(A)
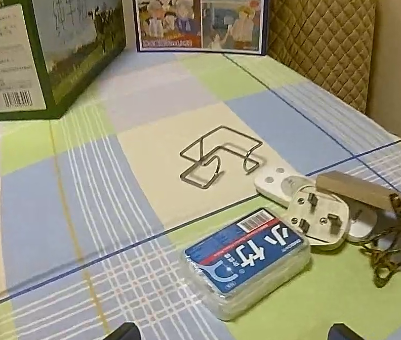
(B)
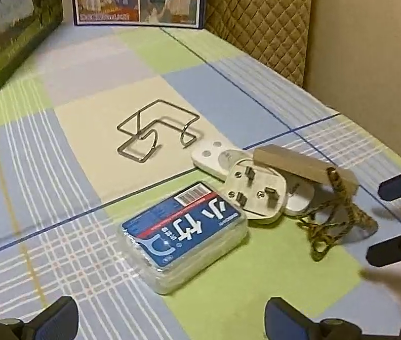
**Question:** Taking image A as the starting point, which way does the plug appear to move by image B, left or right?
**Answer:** left

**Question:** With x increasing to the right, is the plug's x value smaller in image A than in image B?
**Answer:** no

